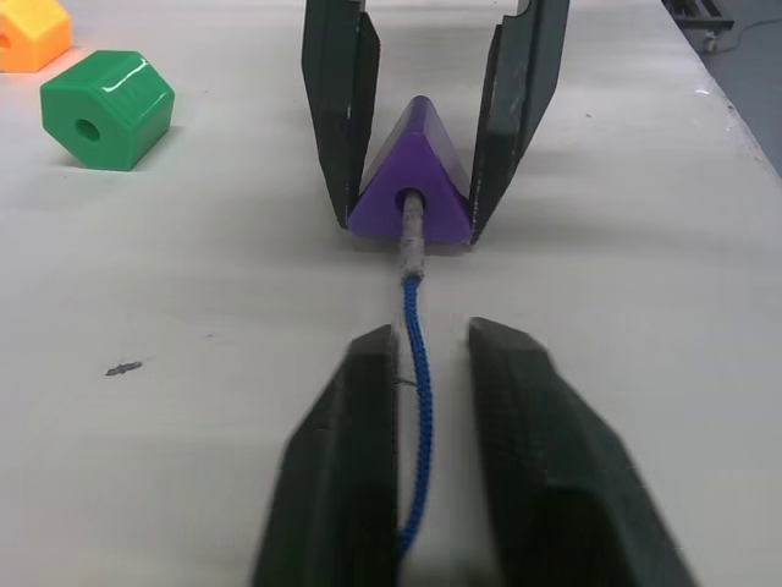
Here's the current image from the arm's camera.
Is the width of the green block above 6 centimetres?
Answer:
no
